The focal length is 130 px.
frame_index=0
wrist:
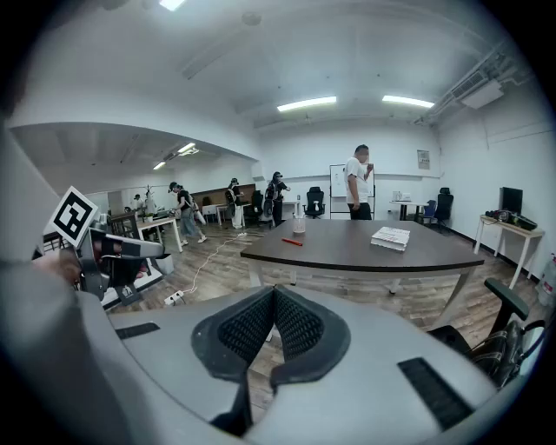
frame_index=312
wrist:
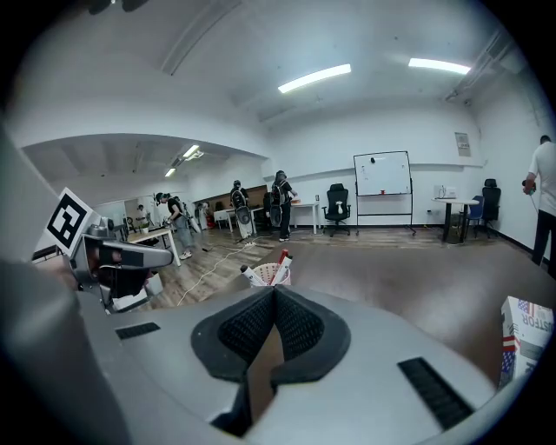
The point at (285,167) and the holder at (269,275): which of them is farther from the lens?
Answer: The point at (285,167).
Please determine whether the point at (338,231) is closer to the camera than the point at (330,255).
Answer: No.
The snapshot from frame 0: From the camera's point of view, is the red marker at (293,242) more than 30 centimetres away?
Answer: Yes.
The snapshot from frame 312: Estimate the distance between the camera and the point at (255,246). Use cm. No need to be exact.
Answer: 277 centimetres.
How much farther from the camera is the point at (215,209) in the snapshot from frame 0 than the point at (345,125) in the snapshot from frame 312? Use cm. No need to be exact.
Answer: 244 centimetres.
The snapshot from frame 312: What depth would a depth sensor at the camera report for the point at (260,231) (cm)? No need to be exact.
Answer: 386 centimetres.
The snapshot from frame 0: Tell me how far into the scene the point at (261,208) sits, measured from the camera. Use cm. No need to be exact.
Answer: 426 centimetres.
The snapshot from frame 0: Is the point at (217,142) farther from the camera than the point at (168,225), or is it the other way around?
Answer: The point at (168,225).
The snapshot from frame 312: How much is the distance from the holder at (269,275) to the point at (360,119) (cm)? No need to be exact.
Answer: 366 centimetres.
